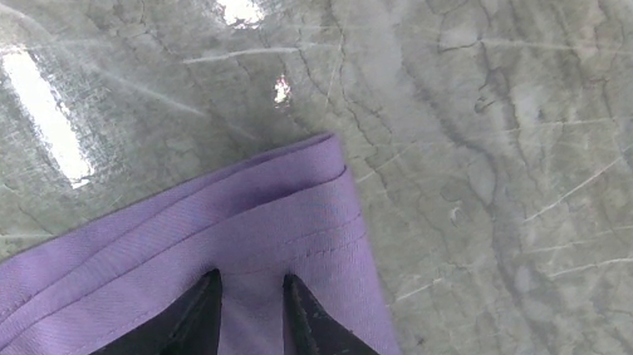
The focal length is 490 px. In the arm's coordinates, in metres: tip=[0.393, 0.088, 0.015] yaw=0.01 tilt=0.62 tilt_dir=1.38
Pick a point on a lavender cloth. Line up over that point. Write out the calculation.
Lavender cloth: pixel (278, 213)
Spot straight below the gripper: (249, 281)
Error right in the image ≈ 0.009 m
Error up in the image ≈ 0.022 m
Image right, in the arm's axes = (cos(yaw), sin(yaw)) = (cos(0.01), sin(0.01)) = (1.000, 0.010)
Image up, in the arm's axes = (-sin(yaw), cos(yaw)) = (-0.010, 1.000)
Move = error right · image right + error up · image up = 0.009 · (1.000, 0.010) + 0.022 · (-0.010, 1.000) = (0.009, 0.022) m
Target = tip + move = (0.393, 0.088) + (0.009, 0.022) = (0.402, 0.110) m
Distance to move = √(0.009² + 0.022²) = 0.024 m
Lined up before the move (within 0.02 m)? 0.024 ≥ 0.02, so no
